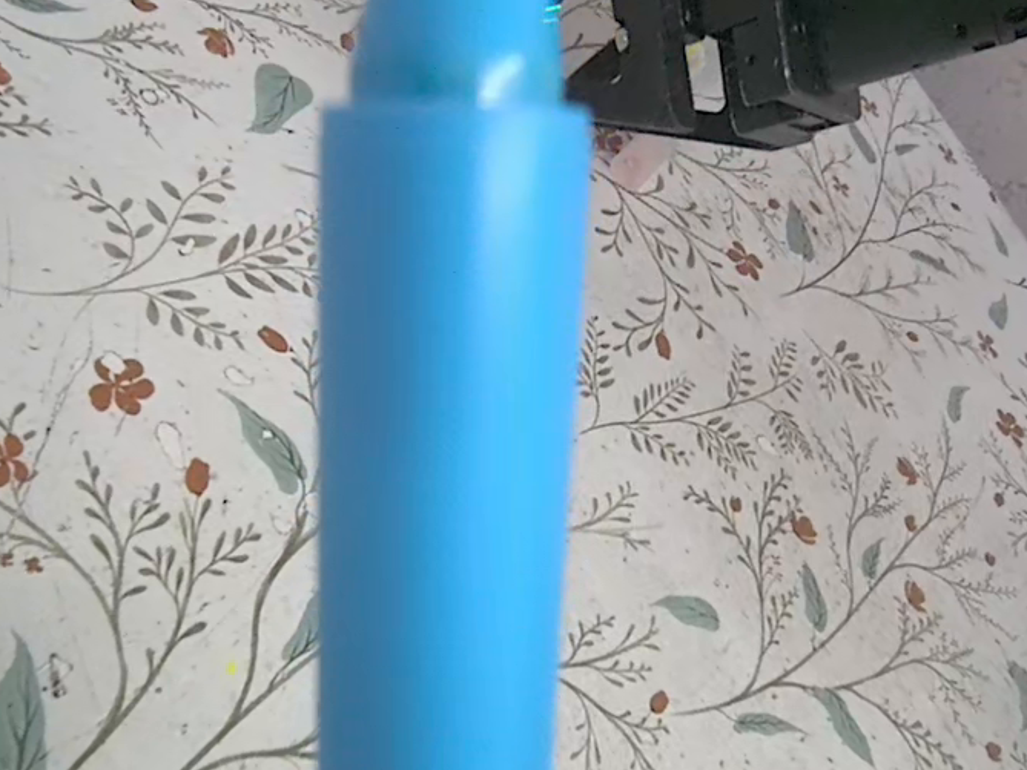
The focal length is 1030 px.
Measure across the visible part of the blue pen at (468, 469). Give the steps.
True size ≈ 1.4 cm
Opposite edges: (322, 468), (567, 470)
Size in pixels = √((567 − 322)² + (470 − 468)²) = 245 px
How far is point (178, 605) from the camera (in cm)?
24.6
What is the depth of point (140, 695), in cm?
23.3
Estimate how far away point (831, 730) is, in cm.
33.8
